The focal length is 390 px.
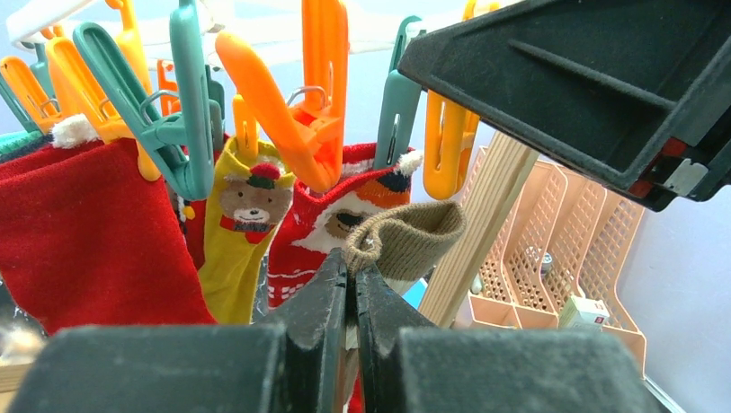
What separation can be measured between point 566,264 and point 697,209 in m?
0.24

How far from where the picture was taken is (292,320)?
0.263 ft

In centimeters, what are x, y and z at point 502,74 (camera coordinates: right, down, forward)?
(4.2, -4.1, 12.1)

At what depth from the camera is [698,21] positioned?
0.351 feet

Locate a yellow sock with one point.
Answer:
[245,232]

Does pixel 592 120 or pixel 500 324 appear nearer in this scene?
pixel 592 120

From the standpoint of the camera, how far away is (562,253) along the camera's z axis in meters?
0.86

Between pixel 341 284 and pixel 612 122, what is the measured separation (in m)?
0.09

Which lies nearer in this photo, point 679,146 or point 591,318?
point 679,146

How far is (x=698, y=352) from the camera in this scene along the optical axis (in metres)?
0.70

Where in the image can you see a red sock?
(82,228)

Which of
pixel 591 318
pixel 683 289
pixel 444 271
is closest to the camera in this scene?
pixel 444 271

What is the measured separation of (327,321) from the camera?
0.263 feet

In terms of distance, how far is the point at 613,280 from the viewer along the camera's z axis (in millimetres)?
792

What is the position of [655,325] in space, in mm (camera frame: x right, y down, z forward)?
(572, 235, 764)

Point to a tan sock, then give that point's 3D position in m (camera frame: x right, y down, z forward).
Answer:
(409,240), at (0.016, 0.012, 0.139)

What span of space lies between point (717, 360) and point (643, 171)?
2.729 feet

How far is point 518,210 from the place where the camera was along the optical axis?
0.87m

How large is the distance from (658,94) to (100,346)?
5.34 inches

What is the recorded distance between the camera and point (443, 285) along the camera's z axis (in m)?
0.43
